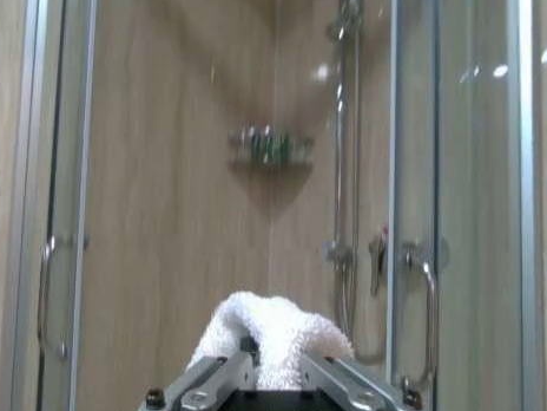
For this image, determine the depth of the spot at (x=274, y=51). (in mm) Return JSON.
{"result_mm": 1619}
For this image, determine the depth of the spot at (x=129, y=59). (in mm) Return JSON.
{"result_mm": 1231}
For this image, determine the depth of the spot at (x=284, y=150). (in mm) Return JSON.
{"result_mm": 1488}
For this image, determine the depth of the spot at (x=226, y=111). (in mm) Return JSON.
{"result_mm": 1458}
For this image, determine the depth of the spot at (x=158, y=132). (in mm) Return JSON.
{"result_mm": 1278}
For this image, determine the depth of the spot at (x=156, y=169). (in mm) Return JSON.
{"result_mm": 1261}
